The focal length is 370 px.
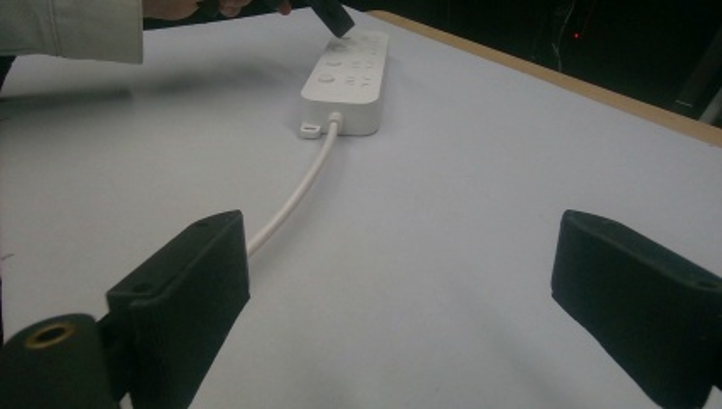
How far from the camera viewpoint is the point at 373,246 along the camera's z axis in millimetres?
223

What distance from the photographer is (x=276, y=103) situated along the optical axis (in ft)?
1.18

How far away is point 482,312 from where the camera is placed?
19.0 cm

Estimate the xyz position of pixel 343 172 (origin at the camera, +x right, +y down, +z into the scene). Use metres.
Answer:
(-0.013, -0.023, 0.278)

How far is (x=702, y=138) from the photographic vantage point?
0.35 metres

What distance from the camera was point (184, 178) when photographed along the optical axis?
0.874 feet

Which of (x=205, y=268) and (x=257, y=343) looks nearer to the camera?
(x=205, y=268)

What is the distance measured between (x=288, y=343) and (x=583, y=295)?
12.9 centimetres

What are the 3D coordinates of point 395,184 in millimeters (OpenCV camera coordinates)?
(26, -14, 269)

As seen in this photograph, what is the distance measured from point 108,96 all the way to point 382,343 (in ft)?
1.17

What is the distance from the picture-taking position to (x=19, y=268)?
0.651 ft

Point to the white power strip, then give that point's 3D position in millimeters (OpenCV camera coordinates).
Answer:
(344,72), at (-15, -123, 347)

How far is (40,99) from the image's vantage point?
34.6 centimetres

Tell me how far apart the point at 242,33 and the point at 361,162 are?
0.35 metres

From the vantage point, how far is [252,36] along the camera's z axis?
51.1 cm

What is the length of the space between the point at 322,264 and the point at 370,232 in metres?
0.04

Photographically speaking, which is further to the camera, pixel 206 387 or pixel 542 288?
pixel 542 288
